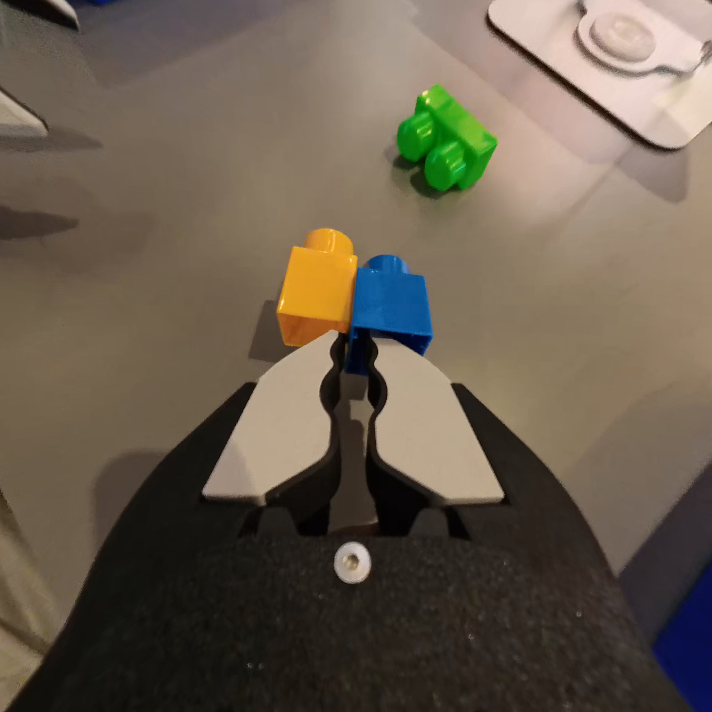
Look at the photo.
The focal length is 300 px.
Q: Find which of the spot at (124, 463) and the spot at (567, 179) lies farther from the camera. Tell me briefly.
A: The spot at (567, 179), it's more distant.
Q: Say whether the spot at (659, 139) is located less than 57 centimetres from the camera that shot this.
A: yes
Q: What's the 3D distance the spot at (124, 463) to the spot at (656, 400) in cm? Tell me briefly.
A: About 31.3 centimetres, straight-line.
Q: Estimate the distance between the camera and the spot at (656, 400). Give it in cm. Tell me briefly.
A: Roughly 19.0 centimetres.
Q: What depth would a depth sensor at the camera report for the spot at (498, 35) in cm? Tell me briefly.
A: It's 28.7 centimetres away.
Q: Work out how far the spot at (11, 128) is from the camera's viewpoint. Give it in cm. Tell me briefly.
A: 12.9 centimetres.
